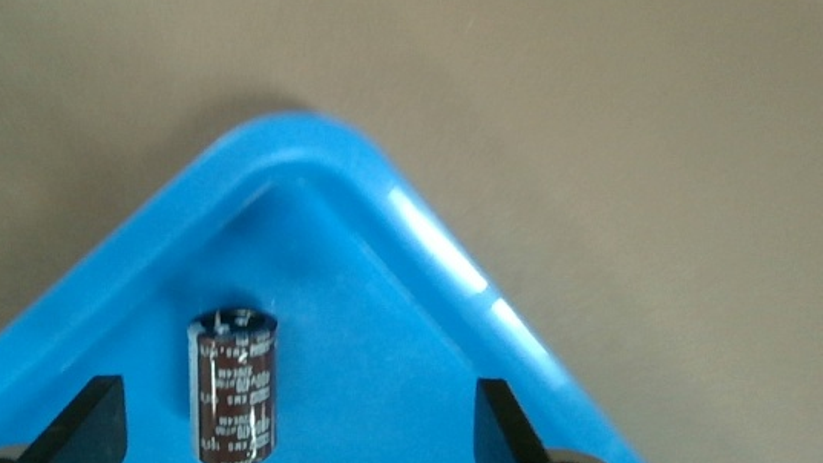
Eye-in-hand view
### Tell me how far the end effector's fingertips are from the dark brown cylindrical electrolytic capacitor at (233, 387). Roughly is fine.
The dark brown cylindrical electrolytic capacitor at (233, 387) is 4 centimeters away.

